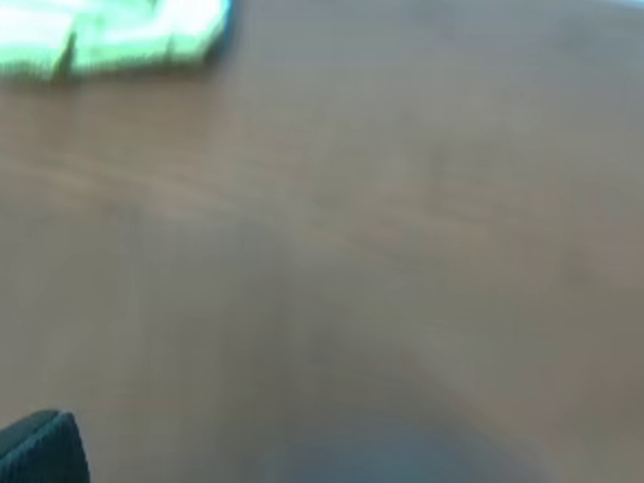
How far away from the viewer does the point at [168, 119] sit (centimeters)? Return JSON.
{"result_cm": 38.5}
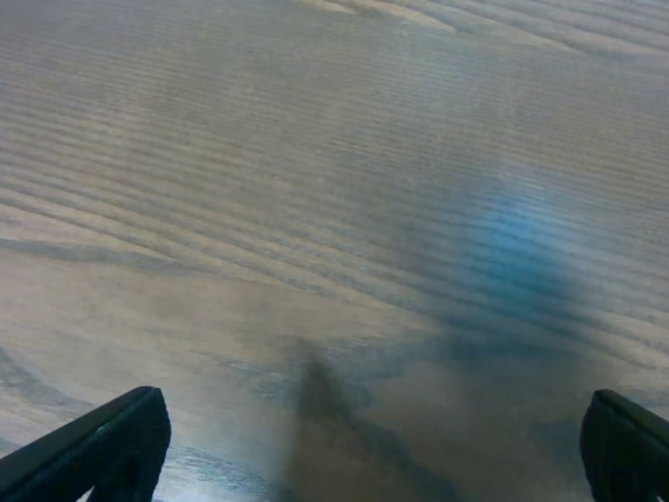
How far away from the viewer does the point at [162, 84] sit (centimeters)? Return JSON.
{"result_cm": 25.4}
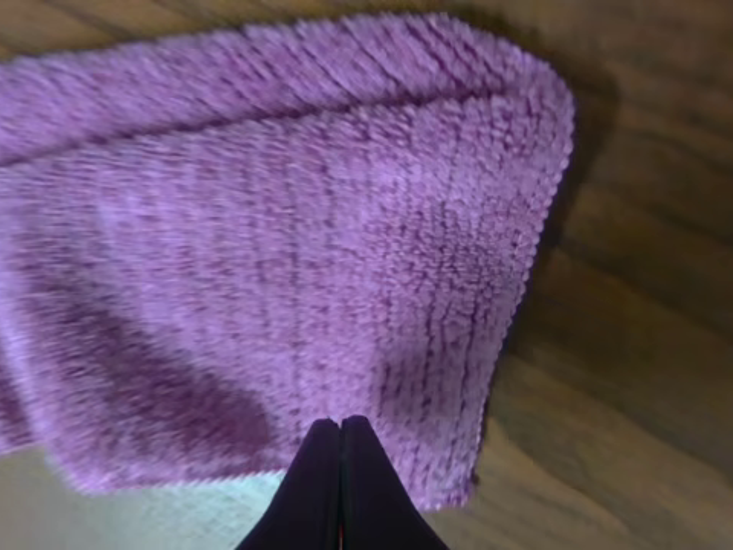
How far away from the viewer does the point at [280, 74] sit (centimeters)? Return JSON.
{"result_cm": 10.6}
